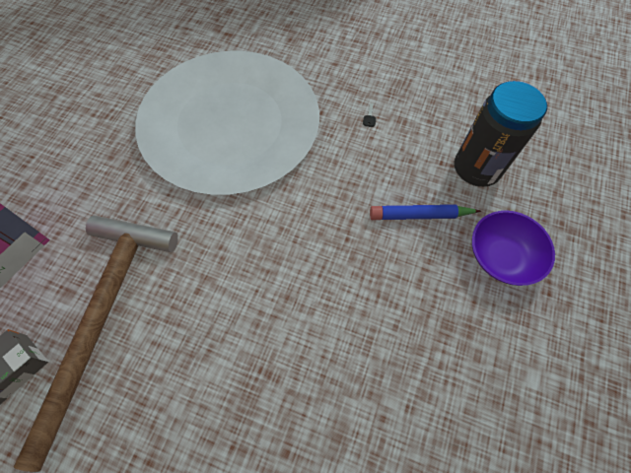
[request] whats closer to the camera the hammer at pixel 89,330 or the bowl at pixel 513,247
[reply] The hammer is closest.
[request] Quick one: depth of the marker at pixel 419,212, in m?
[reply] Close to 0.544m.
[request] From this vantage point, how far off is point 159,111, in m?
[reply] Its depth is about 0.618m.
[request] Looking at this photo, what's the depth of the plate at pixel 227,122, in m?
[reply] Around 0.620m.
